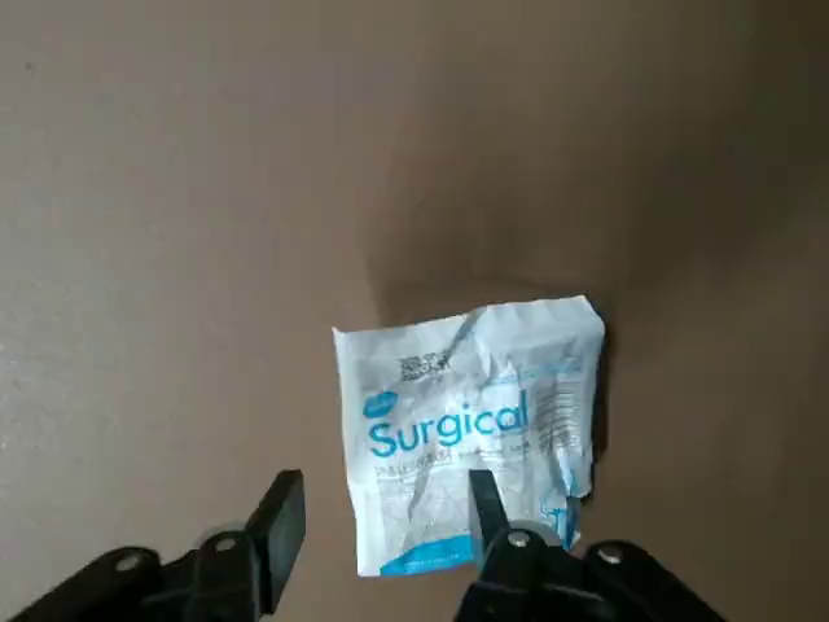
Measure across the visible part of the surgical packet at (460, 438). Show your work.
Actual size ~ 8.7 cm
Edge pixels: (343, 452), (593, 423)
Size in the image = sqrt((593 - 343)**2 + (452 - 423)**2) = 252 px
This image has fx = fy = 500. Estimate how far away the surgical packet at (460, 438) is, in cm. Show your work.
Distance from the camera = focal length * actual size / size in the image = 500 * 8.7 / 252 = 17.3 cm
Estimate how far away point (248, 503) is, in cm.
18.9
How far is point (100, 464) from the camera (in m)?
0.17
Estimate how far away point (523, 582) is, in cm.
8.7
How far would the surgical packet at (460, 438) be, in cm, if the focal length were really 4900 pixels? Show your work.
Distance from the camera = focal length * actual size / size in the image = 4900 * 8.7 / 252 = 169.2 cm
